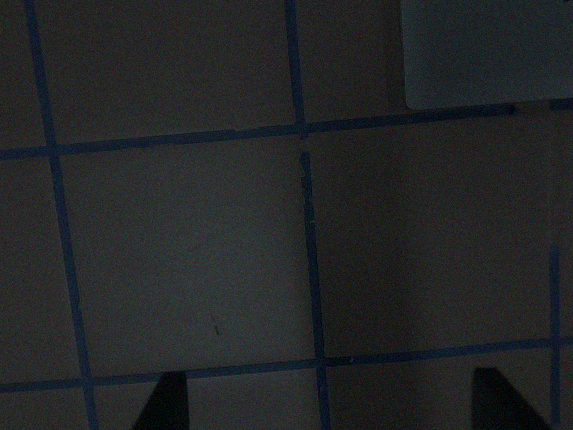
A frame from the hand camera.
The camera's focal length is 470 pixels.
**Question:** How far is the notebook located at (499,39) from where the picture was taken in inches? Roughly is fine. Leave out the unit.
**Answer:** 17

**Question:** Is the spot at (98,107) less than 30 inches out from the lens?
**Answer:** Yes

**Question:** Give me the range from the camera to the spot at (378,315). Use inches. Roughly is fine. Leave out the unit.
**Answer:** 19

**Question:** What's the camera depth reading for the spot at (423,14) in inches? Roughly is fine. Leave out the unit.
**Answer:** 16

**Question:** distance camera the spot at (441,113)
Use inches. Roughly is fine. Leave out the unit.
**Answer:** 17

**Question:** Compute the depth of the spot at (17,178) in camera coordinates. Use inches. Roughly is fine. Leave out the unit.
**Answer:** 18

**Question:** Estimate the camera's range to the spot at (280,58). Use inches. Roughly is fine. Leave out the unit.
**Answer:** 17

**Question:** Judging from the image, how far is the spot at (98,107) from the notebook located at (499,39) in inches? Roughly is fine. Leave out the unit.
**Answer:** 15

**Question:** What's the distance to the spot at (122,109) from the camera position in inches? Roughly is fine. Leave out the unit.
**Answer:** 17

